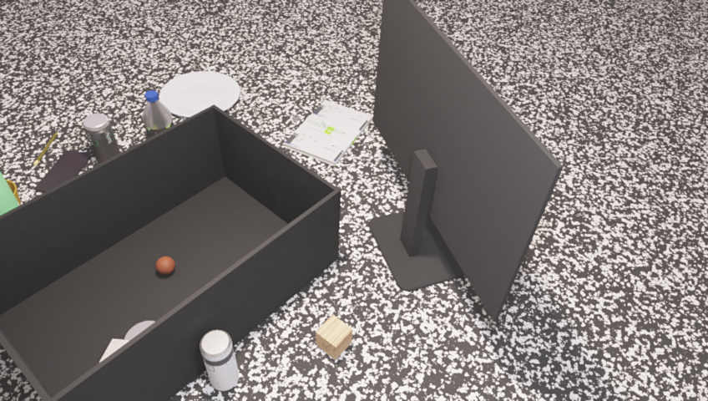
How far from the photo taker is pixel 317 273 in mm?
1199

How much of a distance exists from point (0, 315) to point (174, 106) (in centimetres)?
72.9

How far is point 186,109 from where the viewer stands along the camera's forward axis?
159.4cm

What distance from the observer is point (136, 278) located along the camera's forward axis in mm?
1177

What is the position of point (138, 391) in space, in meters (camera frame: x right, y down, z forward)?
(-0.358, 0.317, 0.908)

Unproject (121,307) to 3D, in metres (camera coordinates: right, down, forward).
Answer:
(-0.478, 0.221, 1.125)

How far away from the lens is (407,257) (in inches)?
48.82

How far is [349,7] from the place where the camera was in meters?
2.083

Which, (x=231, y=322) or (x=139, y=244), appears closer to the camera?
(x=231, y=322)

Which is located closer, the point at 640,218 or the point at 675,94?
the point at 640,218

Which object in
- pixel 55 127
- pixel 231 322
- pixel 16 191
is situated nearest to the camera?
pixel 231 322

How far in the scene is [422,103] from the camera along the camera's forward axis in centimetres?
106.3

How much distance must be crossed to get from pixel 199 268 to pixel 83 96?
2.548 ft

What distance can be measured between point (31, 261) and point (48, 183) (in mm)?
332

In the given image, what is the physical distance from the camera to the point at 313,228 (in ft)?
3.540

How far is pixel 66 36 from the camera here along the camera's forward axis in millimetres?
1852

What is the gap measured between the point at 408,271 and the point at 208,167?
55.1 cm
